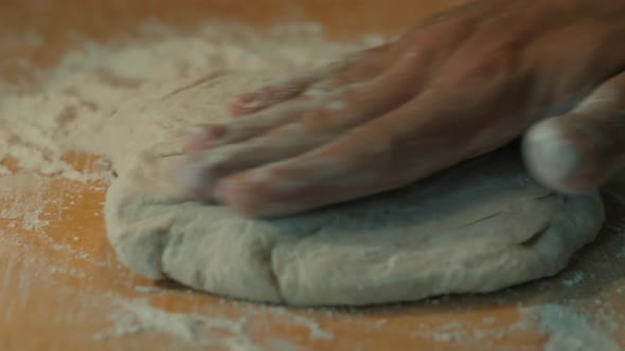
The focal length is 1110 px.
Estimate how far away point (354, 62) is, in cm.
49.1
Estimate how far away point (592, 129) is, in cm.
42.9
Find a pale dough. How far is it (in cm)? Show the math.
Pixel: (351, 236)
Endpoints: (109, 232), (592, 236)
Size in pixels = √((592 − 109)² + (236 − 232)²) = 483 px
Real size ≈ 19.0 cm
Distance from the camera = focal length × real size / size in pixels = 1110 × 19.0 / 483 = 43.7 cm
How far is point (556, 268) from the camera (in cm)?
44.8
